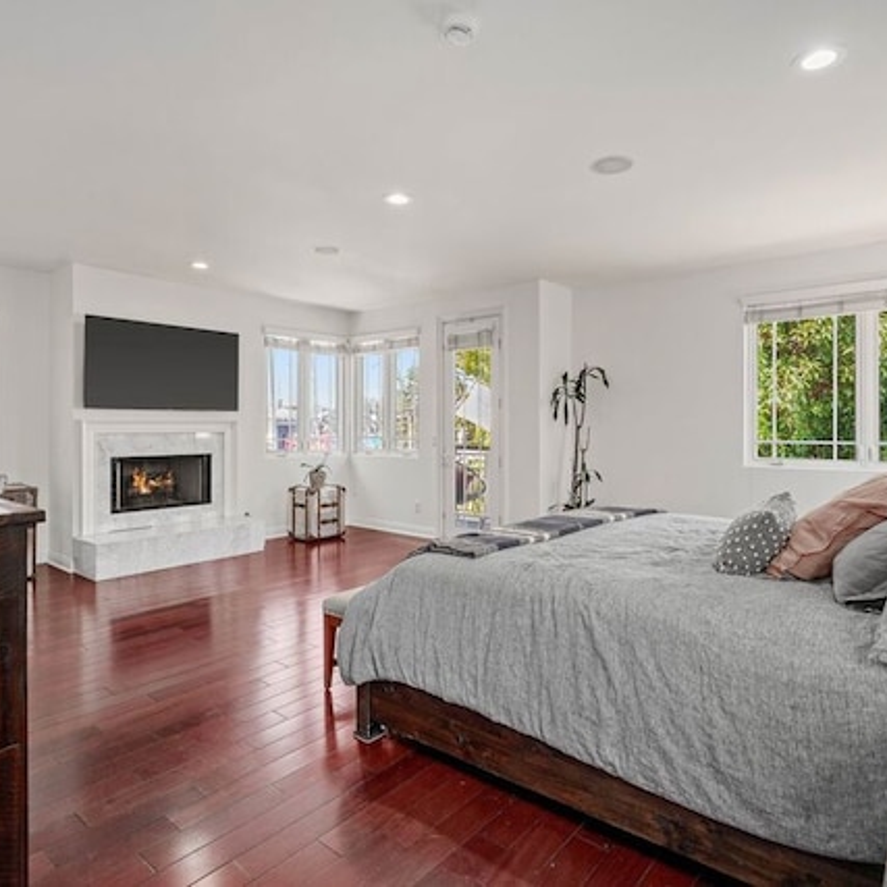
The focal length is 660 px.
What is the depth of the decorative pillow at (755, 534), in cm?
230.7
